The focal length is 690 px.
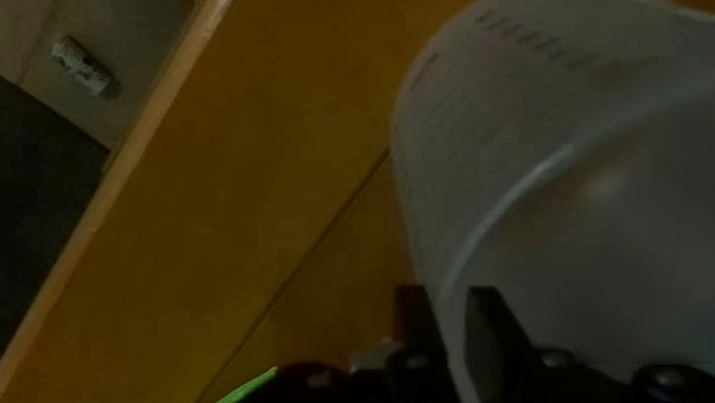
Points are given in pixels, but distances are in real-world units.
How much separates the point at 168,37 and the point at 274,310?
883 mm

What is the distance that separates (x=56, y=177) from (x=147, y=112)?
3.297ft

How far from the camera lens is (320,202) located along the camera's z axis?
0.975 ft

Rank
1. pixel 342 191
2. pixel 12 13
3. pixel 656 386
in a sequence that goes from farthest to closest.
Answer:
pixel 12 13, pixel 342 191, pixel 656 386

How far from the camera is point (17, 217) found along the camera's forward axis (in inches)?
47.44

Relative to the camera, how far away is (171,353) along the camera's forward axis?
327mm

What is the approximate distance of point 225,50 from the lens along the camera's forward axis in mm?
263

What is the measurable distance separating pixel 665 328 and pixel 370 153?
134 millimetres

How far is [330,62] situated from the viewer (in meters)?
0.270

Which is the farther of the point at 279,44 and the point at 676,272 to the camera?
the point at 279,44

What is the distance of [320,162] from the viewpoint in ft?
0.947

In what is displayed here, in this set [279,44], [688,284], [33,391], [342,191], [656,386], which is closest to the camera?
[656,386]

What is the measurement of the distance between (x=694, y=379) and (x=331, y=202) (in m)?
0.193

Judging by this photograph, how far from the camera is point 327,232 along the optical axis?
305 millimetres

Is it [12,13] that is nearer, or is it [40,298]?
[40,298]

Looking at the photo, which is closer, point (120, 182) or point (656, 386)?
point (656, 386)

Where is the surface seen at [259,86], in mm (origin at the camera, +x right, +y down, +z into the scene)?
(-39, -44, 271)

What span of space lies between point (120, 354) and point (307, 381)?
0.236 m

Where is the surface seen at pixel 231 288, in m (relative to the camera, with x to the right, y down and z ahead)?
(-0.058, 0.040, 0.313)

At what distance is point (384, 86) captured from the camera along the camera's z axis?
0.907 feet

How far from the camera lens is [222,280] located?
311 mm

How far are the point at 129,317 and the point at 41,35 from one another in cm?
91.2

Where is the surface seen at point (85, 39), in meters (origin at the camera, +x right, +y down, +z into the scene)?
(-0.430, -0.254, 1.089)
